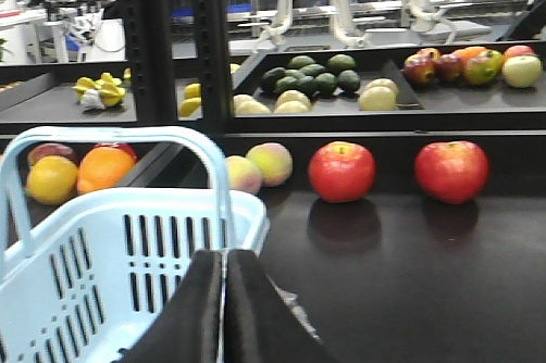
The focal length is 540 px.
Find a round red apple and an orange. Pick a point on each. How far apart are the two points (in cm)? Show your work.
Round red apple: at (450, 171), depth ≈ 75.5 cm
Orange: at (106, 165), depth ≈ 86.5 cm
Difference across the image ≈ 50.6 cm
Depth difference = 86.5 − 75.5 = 11.0 cm
Distance = √(difference across the image² + depth difference²) = √(50.6² + 11.0²) = 51.8 cm
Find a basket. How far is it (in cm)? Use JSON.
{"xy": [66, 297], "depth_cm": 49.5}
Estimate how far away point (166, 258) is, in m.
0.540
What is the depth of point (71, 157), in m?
0.998
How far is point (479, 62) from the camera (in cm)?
137.1
